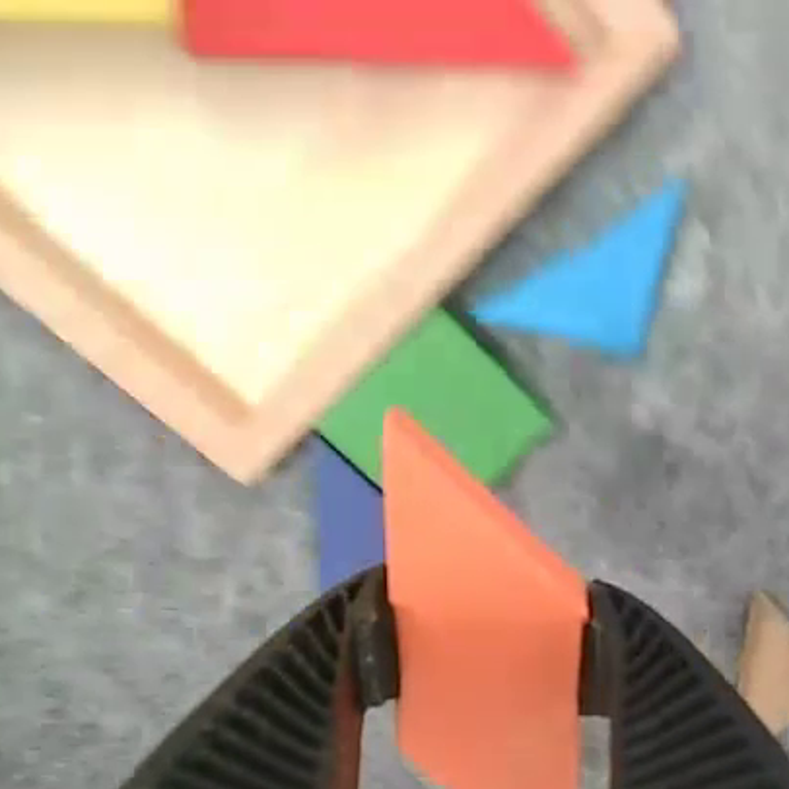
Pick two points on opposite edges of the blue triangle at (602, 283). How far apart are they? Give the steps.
Actual size ≈ 2.5 cm
Opposite edges: (579, 247), (643, 346)
Size in the image = √((643 - 579)² + (346 - 247)²) = 118 px
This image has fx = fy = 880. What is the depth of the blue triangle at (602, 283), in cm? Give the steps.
Distance = focal length × actual size / size in the image = 880 × 2.5 / 118 = 18.6 cm
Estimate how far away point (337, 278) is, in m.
0.179
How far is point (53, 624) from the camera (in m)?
0.205
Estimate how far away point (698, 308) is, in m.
0.192
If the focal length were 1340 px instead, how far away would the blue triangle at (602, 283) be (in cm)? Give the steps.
Distance = focal length × actual size / size in the image = 1340 × 2.5 / 118 = 28.4 cm
